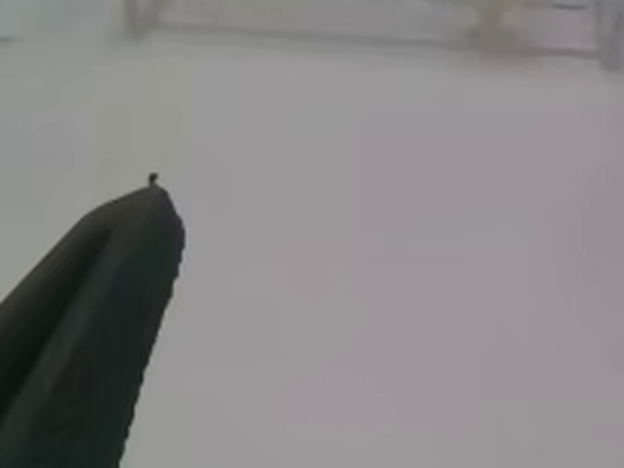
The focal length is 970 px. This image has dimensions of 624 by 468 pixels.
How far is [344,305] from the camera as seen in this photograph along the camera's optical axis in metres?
0.33

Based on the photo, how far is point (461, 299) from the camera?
1.089 ft

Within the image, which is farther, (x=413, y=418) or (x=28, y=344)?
(x=413, y=418)

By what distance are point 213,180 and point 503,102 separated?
135mm

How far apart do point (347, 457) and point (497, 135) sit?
18.3cm

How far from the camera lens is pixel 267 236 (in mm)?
364

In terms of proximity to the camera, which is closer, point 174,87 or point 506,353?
point 506,353

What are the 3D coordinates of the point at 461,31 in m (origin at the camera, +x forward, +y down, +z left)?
(0.480, -0.100, -0.075)

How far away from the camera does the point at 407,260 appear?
35.0 cm

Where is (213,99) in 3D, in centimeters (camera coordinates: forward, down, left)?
(44.1, -5.9, 4.1)

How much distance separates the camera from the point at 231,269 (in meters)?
0.35

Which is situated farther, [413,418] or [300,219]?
[300,219]

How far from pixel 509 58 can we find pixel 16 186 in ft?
0.75

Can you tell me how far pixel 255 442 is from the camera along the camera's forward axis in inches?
11.32

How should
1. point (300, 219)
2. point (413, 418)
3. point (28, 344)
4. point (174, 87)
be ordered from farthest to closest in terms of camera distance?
point (174, 87), point (300, 219), point (413, 418), point (28, 344)

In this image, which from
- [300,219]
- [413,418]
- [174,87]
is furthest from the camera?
[174,87]

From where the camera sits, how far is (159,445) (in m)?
0.29

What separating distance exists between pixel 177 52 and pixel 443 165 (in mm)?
153

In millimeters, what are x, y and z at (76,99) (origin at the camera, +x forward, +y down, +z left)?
(447, -58, 100)

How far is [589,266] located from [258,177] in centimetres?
13.6

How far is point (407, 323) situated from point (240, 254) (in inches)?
2.74

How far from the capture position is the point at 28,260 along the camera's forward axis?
35.8 centimetres

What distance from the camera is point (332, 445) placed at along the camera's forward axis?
28.5 centimetres
